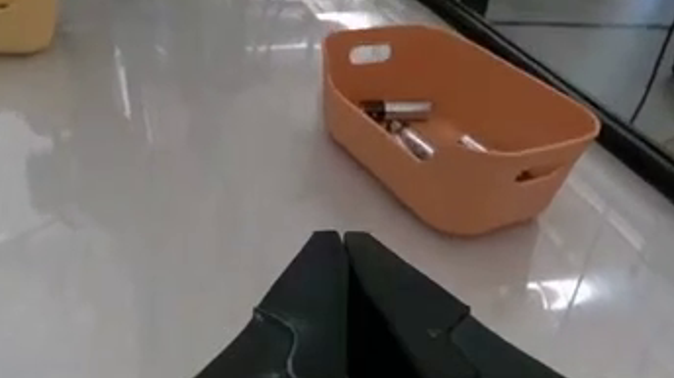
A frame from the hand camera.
**Can you tell how far the spot at pixel (x=598, y=357) is from the camera?**
From the look of it, the spot at pixel (x=598, y=357) is 0.285m from the camera.

**Tell me whether the spot at pixel (x=230, y=187) is closer to the camera than the spot at pixel (x=635, y=110). Reply YES or NO.**
YES

**Is the spot at pixel (x=218, y=341) less than 0.2m out from the lens? Reply YES or NO.**
NO

